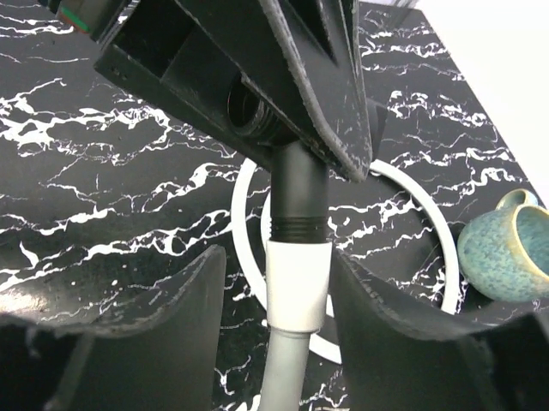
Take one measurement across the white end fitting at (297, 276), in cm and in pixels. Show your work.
Actual span ≈ 2.9 cm
Edge pixels: (295, 331), (299, 244)
Span in pixels = √((299 - 295)² + (331 - 244)²) = 87 px
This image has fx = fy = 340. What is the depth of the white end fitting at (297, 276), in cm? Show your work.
Distance = focal length · actual span / span in pixels = 340 · 2.9 / 87 = 11.3 cm
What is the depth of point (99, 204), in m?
0.30
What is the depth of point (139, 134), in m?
0.34
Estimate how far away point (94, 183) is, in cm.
30.5
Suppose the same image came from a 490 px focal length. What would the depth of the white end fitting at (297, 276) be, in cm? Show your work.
Distance = focal length · actual span / span in pixels = 490 · 2.9 / 87 = 16.3 cm
